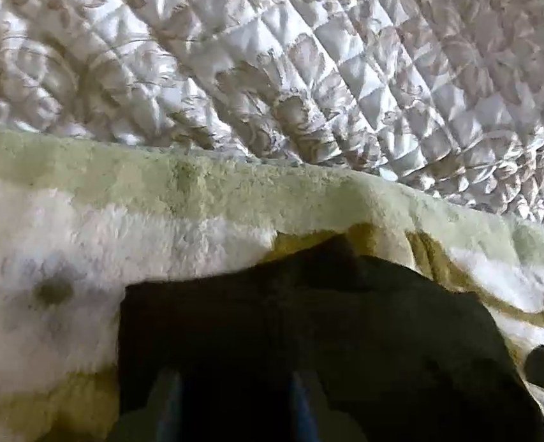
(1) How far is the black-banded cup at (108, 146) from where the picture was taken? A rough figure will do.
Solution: not found
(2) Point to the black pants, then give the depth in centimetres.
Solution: (301, 325), 15 cm
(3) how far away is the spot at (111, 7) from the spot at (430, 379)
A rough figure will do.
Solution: 29 cm
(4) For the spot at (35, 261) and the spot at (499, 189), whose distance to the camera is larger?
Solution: the spot at (499, 189)
